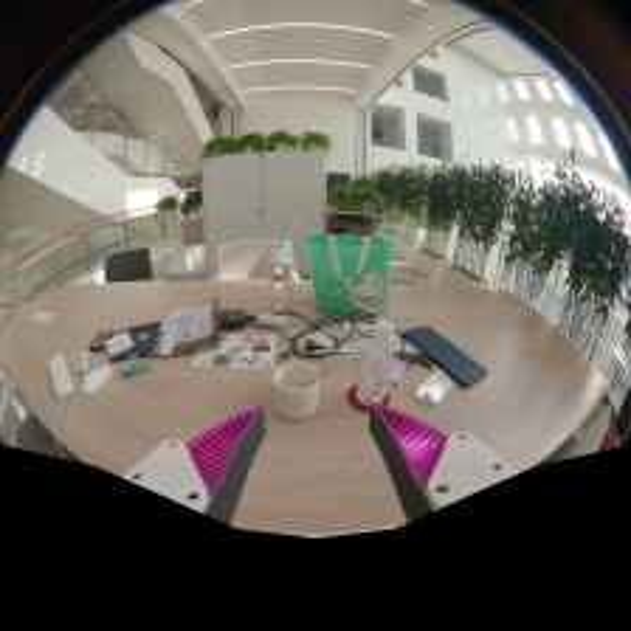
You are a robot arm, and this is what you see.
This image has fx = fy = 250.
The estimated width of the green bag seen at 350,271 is 0.231 m.
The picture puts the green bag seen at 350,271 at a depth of 0.741 m.
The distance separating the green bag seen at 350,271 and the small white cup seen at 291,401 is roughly 0.462 m.
